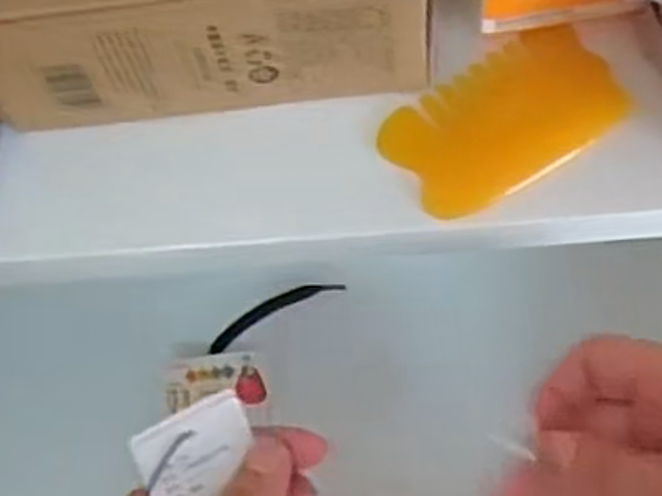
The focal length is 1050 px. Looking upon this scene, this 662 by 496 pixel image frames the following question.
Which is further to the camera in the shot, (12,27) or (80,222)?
(80,222)

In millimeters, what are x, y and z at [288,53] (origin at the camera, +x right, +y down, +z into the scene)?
(-15, -71, 384)

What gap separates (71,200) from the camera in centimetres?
50.0

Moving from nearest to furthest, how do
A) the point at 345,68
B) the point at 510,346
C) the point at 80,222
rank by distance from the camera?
the point at 345,68 → the point at 80,222 → the point at 510,346

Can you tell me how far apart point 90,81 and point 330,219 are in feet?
0.664

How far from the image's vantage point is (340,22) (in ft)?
1.202

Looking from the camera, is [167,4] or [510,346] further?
[510,346]

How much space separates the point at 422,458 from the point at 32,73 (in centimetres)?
30.0

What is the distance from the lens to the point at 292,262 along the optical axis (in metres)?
0.561

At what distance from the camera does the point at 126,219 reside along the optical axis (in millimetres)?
520

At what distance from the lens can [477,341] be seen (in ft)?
1.887

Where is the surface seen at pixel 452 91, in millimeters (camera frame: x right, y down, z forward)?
(48, -62, 414)

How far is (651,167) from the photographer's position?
1.327 ft

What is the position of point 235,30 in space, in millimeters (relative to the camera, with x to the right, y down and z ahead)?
(-33, -76, 367)

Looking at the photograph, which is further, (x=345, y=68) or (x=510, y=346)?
(x=510, y=346)

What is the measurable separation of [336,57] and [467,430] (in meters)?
0.260

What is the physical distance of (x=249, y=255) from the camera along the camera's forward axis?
559 mm

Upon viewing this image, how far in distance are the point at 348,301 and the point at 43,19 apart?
26.0 centimetres

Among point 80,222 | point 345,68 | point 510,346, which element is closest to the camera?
point 345,68

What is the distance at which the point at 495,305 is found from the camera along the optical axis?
577mm

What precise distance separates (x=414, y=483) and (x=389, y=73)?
0.252 metres

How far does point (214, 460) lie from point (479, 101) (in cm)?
17.1

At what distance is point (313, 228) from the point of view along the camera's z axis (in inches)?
22.04
